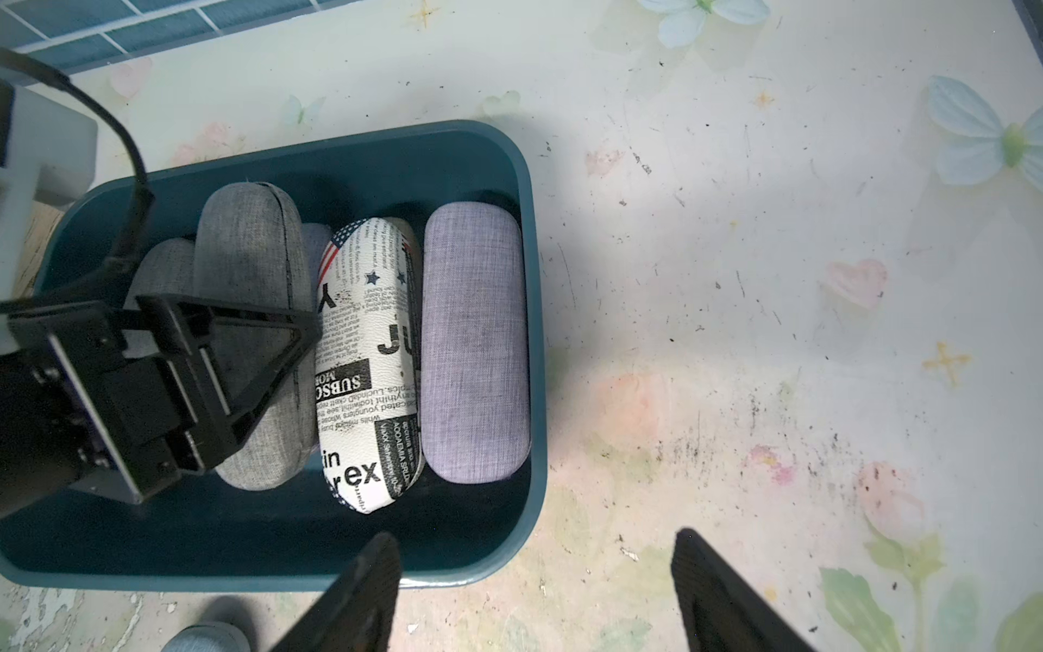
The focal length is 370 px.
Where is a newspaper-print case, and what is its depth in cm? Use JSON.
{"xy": [370, 361], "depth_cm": 20.8}
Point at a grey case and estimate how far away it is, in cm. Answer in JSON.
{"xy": [249, 270], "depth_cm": 20.8}
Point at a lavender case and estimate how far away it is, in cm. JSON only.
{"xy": [477, 350], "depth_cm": 20.4}
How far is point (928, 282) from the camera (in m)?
0.240
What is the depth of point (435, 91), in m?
0.338
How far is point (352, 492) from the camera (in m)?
0.203
